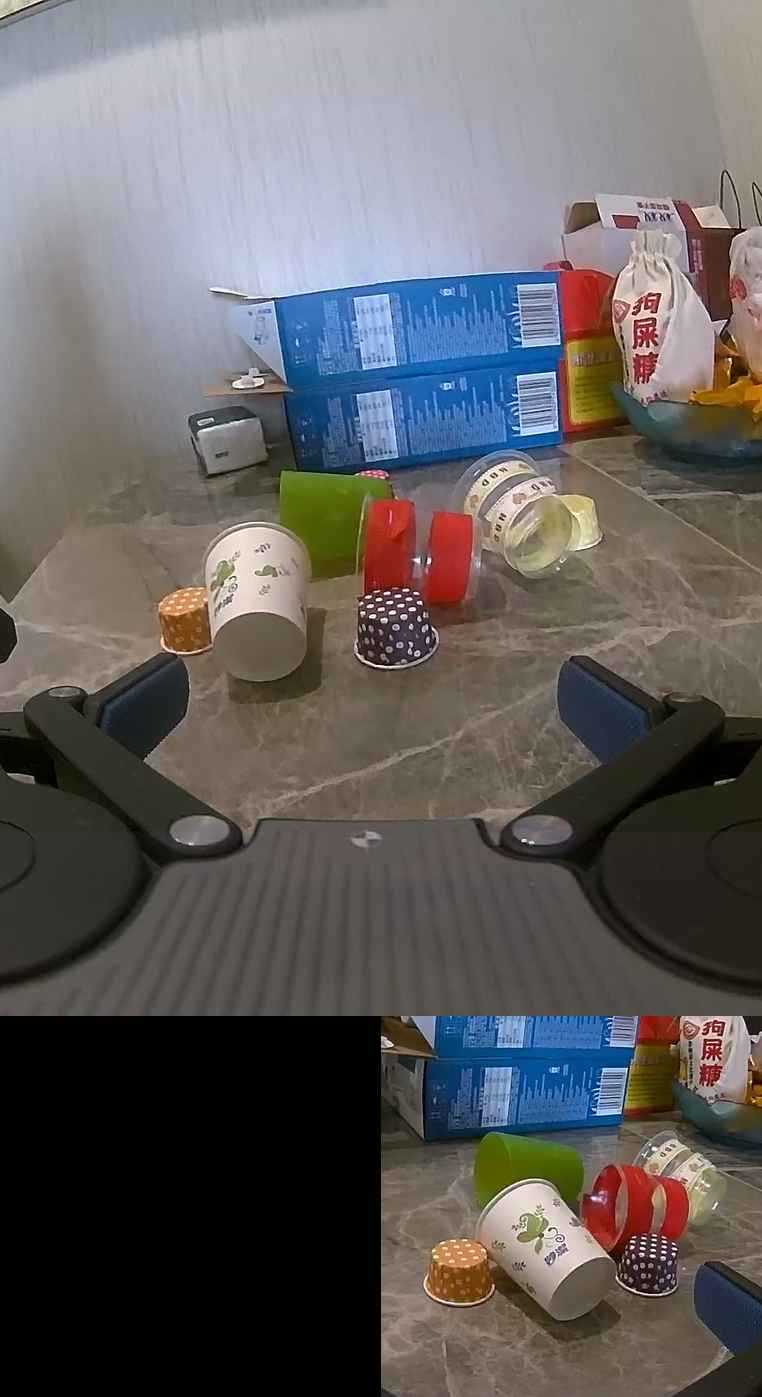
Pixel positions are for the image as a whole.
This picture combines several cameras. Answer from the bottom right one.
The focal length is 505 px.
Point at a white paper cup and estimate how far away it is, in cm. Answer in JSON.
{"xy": [548, 1246], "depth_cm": 30.4}
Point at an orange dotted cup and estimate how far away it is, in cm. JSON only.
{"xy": [459, 1271], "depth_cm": 31.5}
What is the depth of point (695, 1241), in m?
0.427
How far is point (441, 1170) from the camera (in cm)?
53.4
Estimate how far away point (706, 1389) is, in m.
0.065
